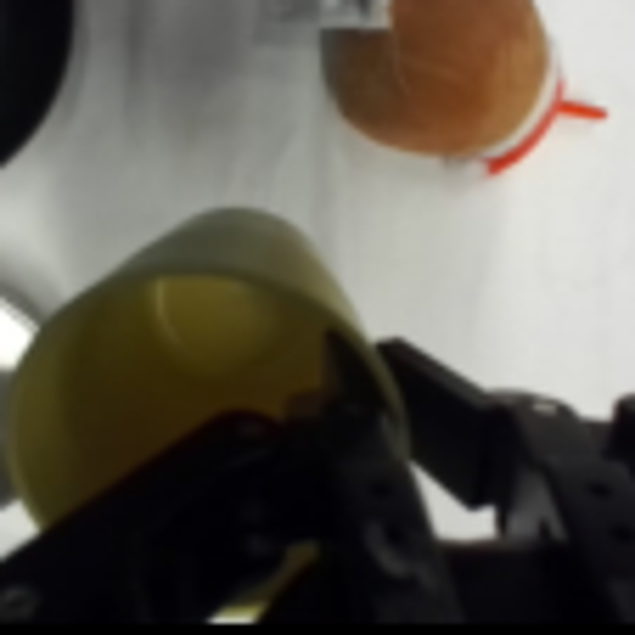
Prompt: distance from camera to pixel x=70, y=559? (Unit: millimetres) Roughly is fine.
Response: 87 millimeters, roughly.

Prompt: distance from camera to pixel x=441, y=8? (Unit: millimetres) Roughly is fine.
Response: 293 millimeters, roughly.

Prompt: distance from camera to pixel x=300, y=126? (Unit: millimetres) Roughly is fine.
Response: 371 millimeters, roughly.

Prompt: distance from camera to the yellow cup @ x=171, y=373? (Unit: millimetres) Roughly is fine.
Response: 204 millimeters, roughly.

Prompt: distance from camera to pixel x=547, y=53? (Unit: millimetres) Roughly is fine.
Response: 330 millimeters, roughly.

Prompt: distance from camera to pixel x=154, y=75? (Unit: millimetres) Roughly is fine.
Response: 345 millimeters, roughly.

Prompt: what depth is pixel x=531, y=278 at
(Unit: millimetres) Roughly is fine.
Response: That's 433 millimeters.

